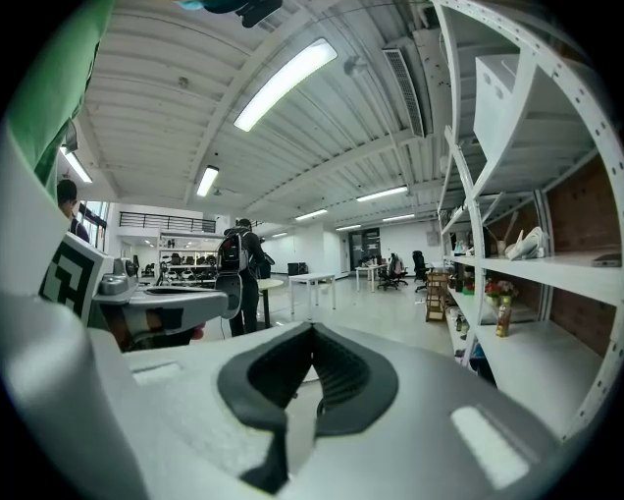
The real-world distance between pixel (372, 141) and pixel (251, 175) is approximately 2.37 metres.
How much farther pixel (251, 175) is than pixel (254, 283) from the camera: 1.19 metres.
In camera coordinates, pixel (439, 155) has a depth of 1.97 metres.
The camera sees pixel (372, 141) at a depth of 1.90 metres.
